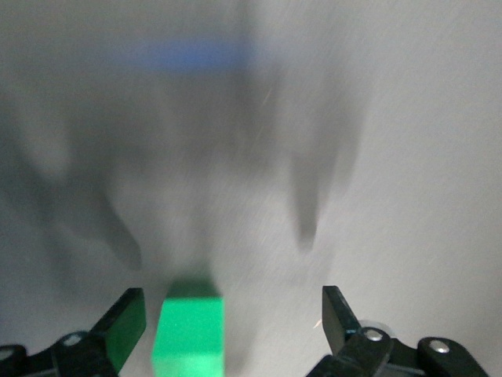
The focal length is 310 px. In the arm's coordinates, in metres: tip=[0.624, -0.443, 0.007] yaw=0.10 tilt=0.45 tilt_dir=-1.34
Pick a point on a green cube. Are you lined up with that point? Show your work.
Green cube: at (190, 330)
Spot straight below the gripper: (233, 292)
Gap right in the image ≈ -0.022 m
Gap up in the image ≈ 0.004 m
Image right, in the arm's axes = (cos(yaw), sin(yaw)) = (cos(0.10), sin(0.10)) = (0.995, 0.100)
Image up, in the arm's axes = (-sin(yaw), cos(yaw)) = (-0.100, 0.995)
Move = gap right × image right + gap up × image up = -0.022 × (0.995, 0.100) + 0.004 × (-0.100, 0.995) = (-0.022, 0.002) m
Goal = tip + move = (0.624, -0.443) + (-0.022, 0.002) = (0.602, -0.441) m
Length of the move = √((-0.022)² + 0.002²) = 0.022 m
Lined up (within 0.02 m)? 0.022 ≥ 0.02, so no
